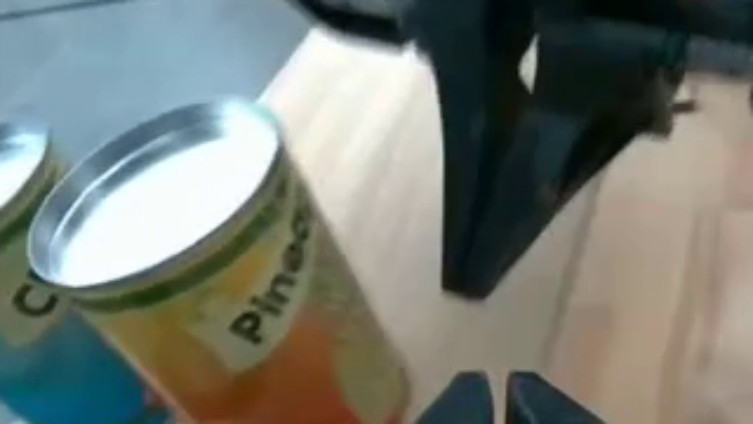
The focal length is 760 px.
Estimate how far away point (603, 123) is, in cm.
21.3
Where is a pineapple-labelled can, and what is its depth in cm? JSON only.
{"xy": [182, 243], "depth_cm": 16.9}
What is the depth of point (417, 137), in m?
0.341
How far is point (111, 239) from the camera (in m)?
0.179
